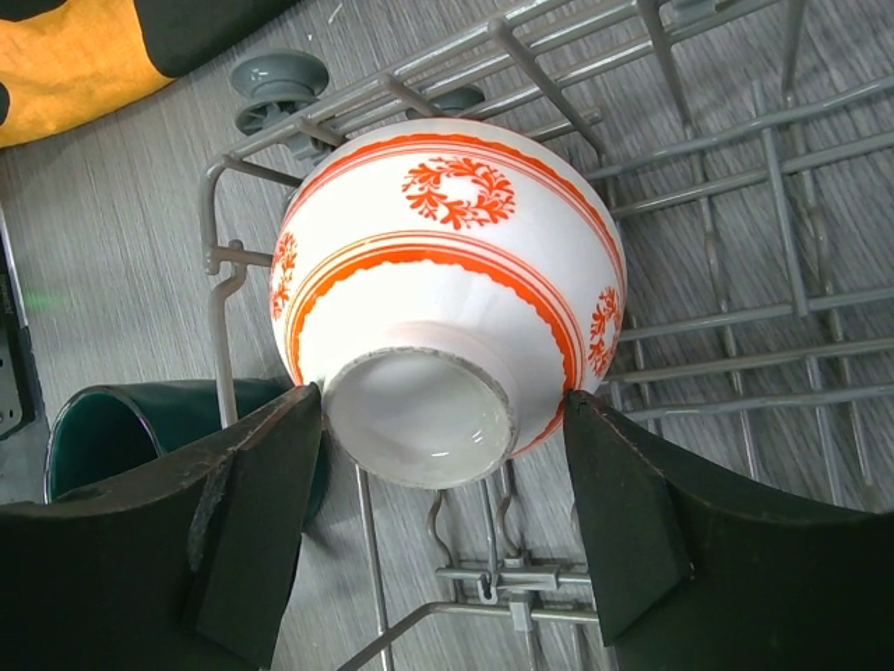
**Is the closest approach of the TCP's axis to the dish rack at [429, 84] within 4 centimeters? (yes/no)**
no

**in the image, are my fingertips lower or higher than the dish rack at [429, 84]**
Lower.

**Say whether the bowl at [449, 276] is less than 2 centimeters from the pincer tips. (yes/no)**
no

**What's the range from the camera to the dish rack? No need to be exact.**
Around 14 centimeters.

